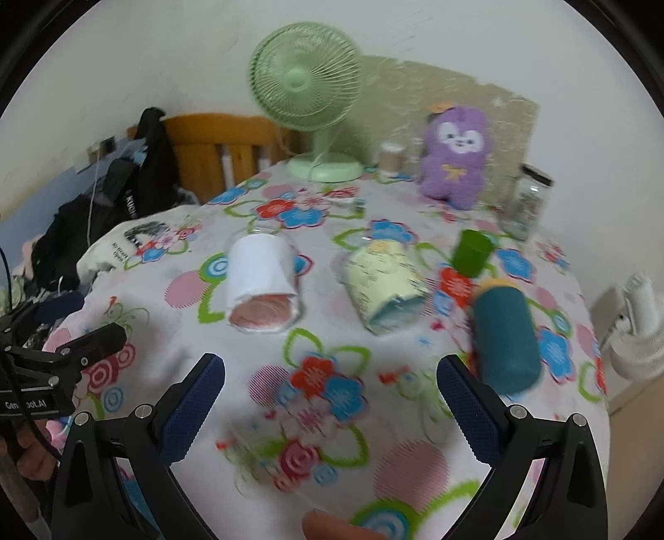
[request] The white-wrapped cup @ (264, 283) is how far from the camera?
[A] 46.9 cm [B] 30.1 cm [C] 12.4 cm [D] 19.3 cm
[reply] [D] 19.3 cm
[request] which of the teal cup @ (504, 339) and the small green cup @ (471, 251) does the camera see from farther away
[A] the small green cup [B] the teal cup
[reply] [A] the small green cup
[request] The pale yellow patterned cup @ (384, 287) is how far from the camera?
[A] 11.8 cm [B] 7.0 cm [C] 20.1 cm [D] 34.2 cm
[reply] [C] 20.1 cm
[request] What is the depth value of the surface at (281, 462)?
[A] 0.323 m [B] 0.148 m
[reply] [B] 0.148 m
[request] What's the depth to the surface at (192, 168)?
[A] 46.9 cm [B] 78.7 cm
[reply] [B] 78.7 cm
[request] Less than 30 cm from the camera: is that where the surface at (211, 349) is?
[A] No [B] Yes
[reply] [B] Yes
